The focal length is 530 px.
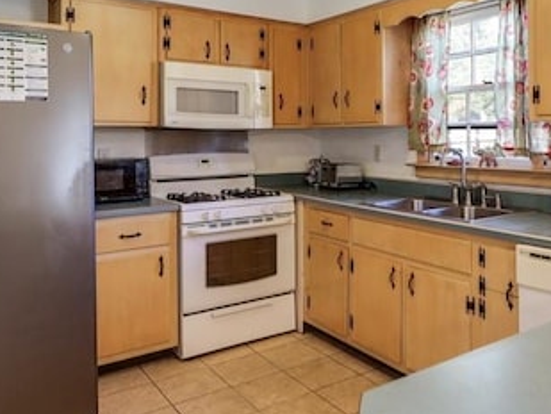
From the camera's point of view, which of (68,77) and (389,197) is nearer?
(68,77)

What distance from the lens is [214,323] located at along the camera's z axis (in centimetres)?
342

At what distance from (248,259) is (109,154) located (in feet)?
3.76

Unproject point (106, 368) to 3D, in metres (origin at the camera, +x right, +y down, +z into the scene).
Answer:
(-0.93, 0.89, 3.34)

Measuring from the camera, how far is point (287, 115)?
3.95m

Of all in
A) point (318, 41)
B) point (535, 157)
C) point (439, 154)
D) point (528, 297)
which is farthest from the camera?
point (318, 41)

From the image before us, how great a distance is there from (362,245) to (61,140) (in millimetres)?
1629

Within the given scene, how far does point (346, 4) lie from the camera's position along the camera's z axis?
3554 millimetres

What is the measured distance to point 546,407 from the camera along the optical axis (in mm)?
793

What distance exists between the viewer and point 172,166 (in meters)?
3.79

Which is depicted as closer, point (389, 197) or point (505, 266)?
point (505, 266)

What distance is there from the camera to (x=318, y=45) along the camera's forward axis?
153 inches

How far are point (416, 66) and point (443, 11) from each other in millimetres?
444

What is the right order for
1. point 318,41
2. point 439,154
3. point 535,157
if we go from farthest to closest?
point 318,41, point 439,154, point 535,157

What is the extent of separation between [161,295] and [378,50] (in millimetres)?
1995

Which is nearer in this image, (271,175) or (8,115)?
(8,115)

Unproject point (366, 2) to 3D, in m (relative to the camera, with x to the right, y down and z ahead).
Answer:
(0.60, -1.36, 3.36)

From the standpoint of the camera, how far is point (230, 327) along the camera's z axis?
348 centimetres

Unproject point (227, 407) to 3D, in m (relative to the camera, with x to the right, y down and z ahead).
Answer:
(-0.21, 0.97, 2.80)

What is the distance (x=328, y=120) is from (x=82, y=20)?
1.68 meters

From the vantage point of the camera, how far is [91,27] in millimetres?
3246

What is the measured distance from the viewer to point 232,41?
370cm

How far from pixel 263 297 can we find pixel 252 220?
0.51 m
